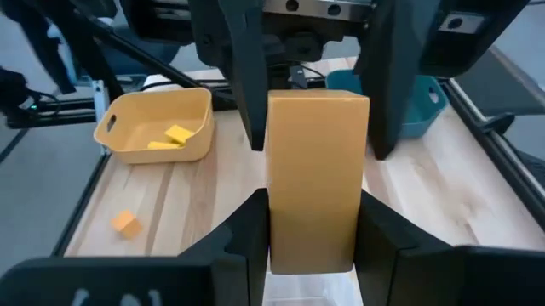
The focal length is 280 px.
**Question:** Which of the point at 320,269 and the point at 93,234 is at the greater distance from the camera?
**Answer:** Probably the point at 93,234.

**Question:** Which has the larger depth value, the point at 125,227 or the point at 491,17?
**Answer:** I think the point at 125,227.

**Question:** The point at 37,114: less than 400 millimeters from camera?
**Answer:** no

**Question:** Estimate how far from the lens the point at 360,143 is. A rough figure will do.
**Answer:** About 86 millimeters from the camera.

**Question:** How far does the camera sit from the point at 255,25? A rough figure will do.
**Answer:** Its depth is about 101 millimeters.

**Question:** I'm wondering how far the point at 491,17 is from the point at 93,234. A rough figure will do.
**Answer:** Looks like 553 millimeters.

